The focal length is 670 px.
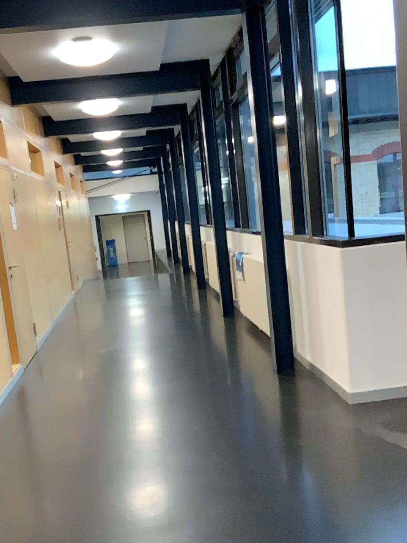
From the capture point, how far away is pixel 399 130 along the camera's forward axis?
2.50 metres

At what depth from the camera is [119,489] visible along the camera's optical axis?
3.50 m

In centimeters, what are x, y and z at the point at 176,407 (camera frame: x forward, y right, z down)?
(488, -19, 99)

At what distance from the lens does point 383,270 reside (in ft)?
14.4

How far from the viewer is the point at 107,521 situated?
315cm

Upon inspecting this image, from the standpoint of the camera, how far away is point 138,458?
395 cm

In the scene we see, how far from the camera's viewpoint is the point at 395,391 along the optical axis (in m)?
4.45

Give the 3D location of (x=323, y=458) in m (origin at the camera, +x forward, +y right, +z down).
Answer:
(3.66, 0.66, 1.03)

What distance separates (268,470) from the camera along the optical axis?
3563 mm

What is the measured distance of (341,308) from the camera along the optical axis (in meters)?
4.58

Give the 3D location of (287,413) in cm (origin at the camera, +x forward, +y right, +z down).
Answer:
(451, 57, 96)

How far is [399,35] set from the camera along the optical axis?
2360mm
